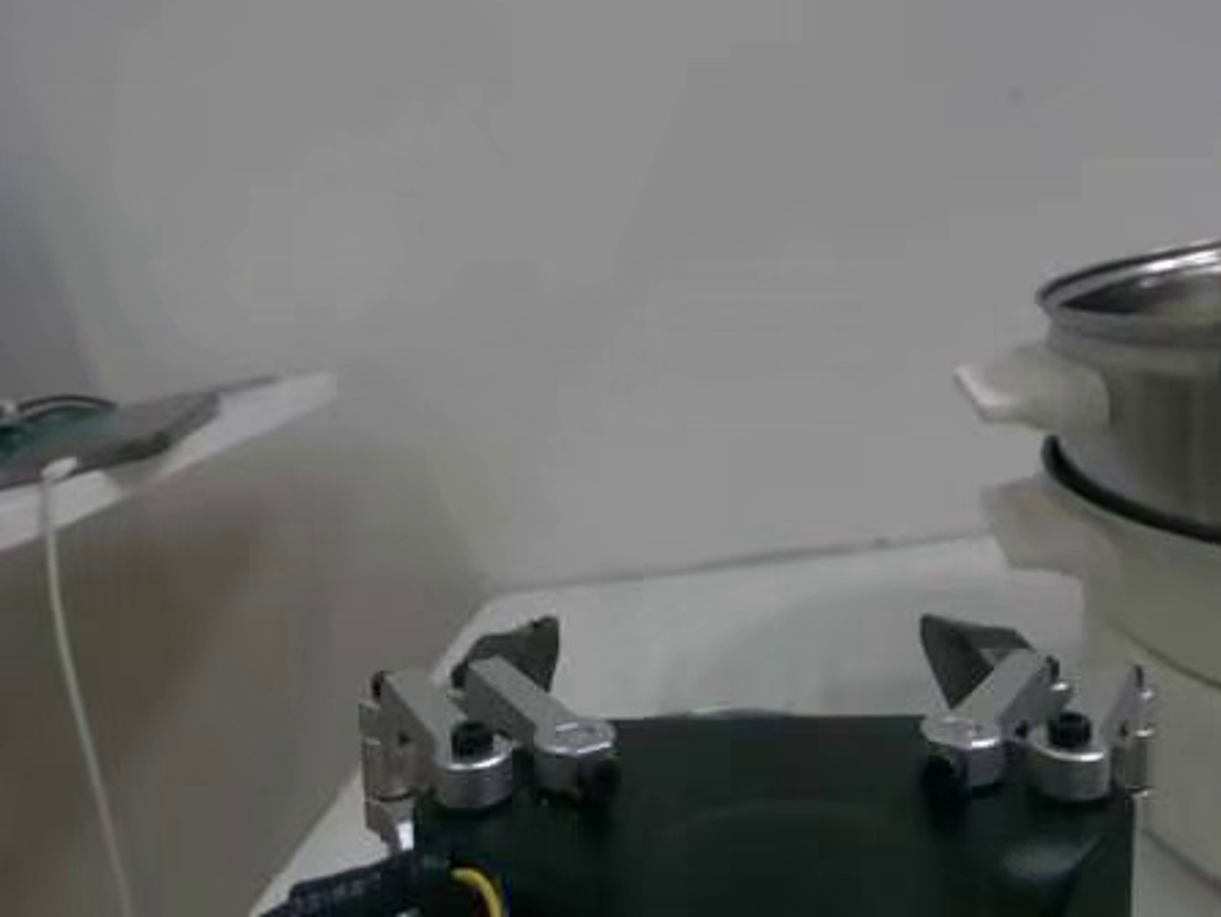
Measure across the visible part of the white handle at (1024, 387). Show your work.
Real span: about 5.4 cm
Edges: (962, 387), (1104, 387)
Span in the image = 1104 - 962 = 142 px
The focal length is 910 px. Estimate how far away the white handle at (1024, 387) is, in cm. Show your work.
Distance = focal length * real span / span in the image = 910 * 5.4 / 142 = 34.6 cm
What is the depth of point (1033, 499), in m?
0.377
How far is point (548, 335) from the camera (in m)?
0.720
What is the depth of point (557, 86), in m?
0.677
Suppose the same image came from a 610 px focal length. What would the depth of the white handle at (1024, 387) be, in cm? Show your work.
Distance = focal length * real span / span in the image = 610 * 5.4 / 142 = 23.2 cm
